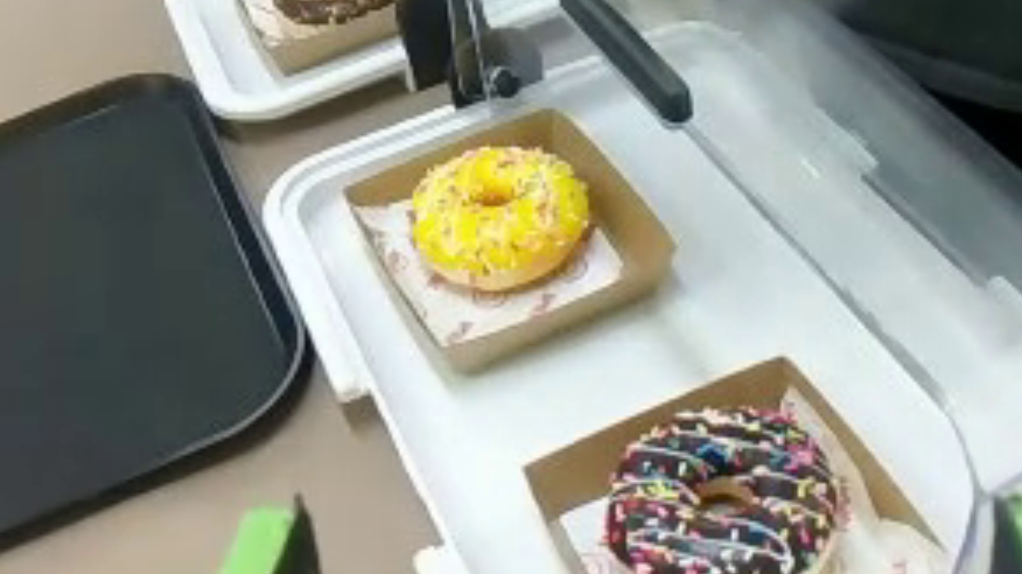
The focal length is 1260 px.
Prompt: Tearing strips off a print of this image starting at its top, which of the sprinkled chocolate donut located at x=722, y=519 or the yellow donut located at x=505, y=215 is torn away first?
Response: the yellow donut

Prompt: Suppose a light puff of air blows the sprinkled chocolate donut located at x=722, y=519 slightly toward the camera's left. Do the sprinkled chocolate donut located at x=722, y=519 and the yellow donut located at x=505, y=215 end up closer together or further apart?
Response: closer together

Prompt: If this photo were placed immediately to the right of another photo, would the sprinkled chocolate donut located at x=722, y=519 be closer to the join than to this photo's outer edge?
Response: no

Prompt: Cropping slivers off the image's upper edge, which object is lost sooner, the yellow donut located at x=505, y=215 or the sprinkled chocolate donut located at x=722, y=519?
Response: the yellow donut

